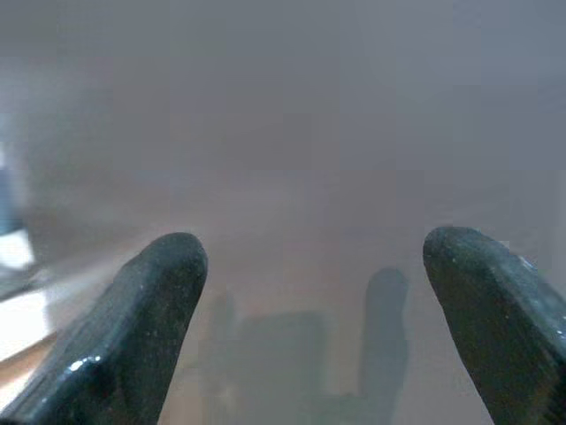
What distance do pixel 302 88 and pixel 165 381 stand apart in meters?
0.127

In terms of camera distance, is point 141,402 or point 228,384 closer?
point 141,402

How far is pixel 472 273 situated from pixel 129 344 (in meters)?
0.069

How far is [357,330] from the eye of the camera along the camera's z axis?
0.587 feet

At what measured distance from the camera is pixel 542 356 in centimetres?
5.8

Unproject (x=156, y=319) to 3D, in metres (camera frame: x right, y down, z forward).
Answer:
(-0.025, 0.020, 0.069)

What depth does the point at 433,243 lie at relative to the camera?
0.094 m

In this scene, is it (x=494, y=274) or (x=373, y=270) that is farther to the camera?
(x=373, y=270)

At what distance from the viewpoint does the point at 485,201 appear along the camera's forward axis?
0.132 m

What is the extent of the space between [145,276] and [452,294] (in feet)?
0.229

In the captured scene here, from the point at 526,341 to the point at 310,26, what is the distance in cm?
13.7

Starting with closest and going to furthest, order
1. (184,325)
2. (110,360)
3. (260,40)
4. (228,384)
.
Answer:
1. (110,360)
2. (184,325)
3. (260,40)
4. (228,384)

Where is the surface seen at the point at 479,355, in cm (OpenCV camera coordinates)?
(4.2, 3.0, 7.6)

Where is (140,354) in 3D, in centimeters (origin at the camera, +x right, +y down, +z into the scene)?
(-2.5, 2.5, 6.4)

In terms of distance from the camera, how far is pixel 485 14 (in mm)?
119

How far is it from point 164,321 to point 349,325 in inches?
5.00

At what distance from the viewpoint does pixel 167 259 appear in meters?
0.080

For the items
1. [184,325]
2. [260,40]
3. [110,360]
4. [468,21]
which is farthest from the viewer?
[260,40]

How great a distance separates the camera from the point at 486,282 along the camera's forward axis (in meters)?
0.072

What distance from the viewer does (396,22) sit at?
13.3 cm

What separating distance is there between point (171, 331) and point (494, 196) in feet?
0.389

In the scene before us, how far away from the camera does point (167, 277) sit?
76 millimetres

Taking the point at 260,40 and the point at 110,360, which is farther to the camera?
the point at 260,40
